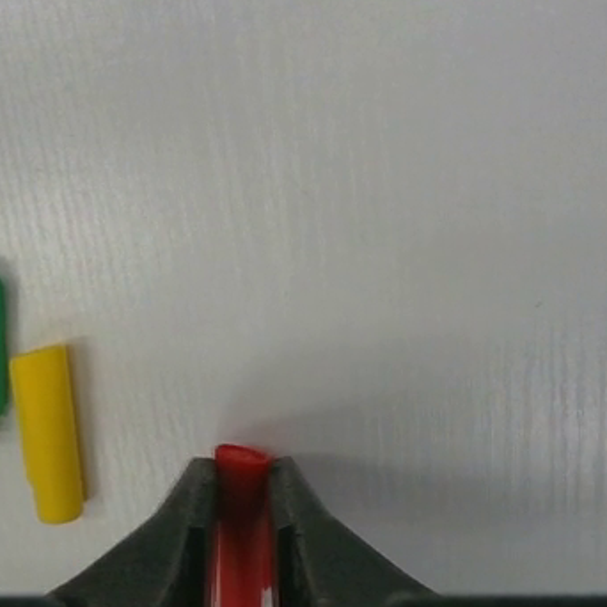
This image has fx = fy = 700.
1. The yellow cap @ (47, 433) remains still. In the picture, must the red cap @ (238, 549) travel down or up to get to it?
A. down
B. up
B. up
2. Which direction, right or left, gets the yellow cap @ (47, 433) over to the red cap @ (238, 549)?
A. left
B. right
B. right
